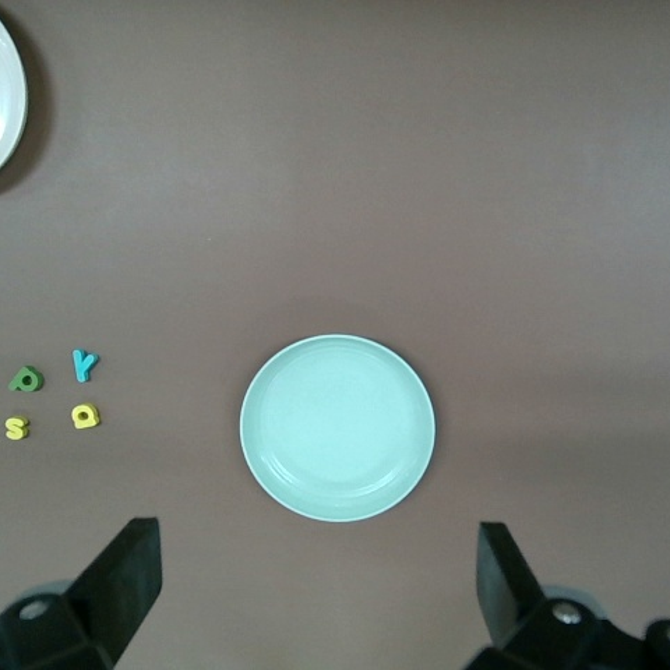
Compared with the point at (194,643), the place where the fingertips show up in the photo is higher.
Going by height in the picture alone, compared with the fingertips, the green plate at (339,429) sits higher.
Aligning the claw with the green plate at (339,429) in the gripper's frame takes 6mm to the left and 83mm down.
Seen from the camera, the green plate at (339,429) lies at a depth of 567mm.
